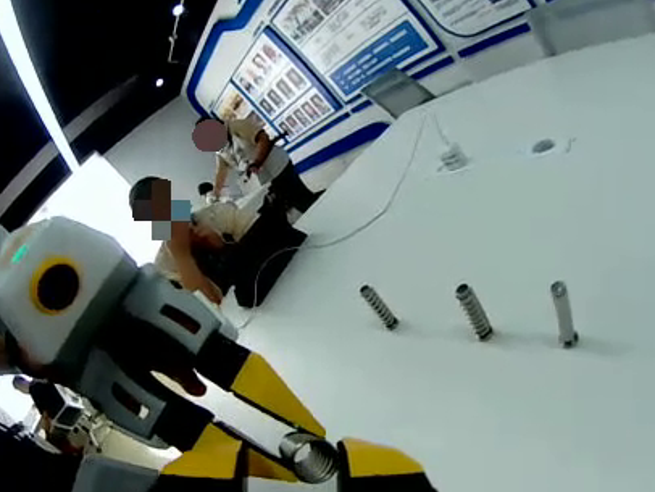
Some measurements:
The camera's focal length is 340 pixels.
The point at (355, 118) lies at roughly 2.9 m from the camera.
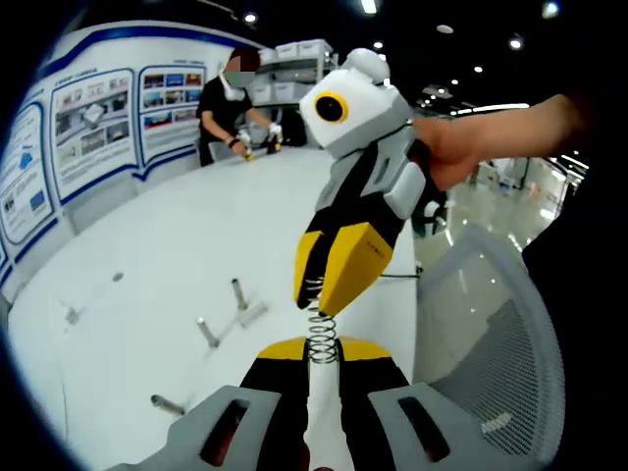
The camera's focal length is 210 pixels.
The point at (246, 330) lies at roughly 0.3 m from the camera.
